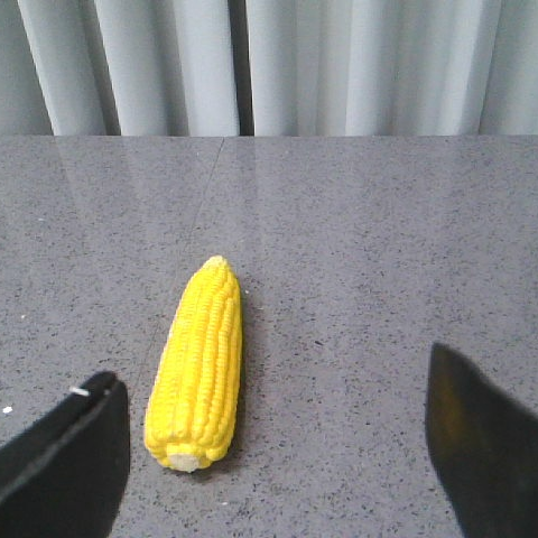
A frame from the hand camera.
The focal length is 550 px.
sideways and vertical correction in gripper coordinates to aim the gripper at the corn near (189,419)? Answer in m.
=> left: 0.047 meters, down: 0.117 meters
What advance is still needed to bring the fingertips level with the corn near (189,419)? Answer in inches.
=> 6.0 inches
